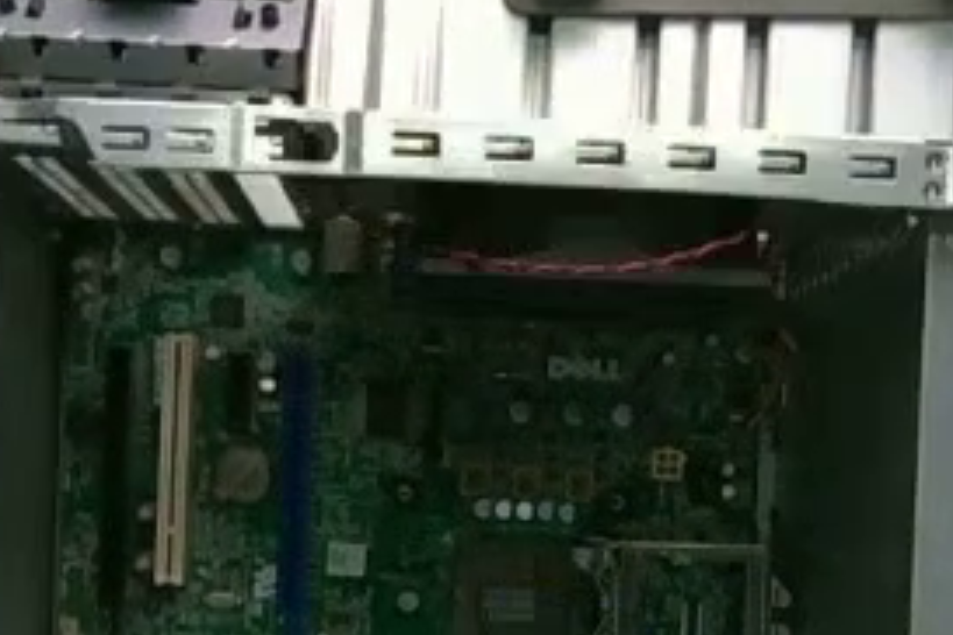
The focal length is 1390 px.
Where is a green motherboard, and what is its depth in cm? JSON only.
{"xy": [371, 486], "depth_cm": 48.5}
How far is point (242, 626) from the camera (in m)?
0.484
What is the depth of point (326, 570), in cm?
48.5
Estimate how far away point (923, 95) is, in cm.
50.8
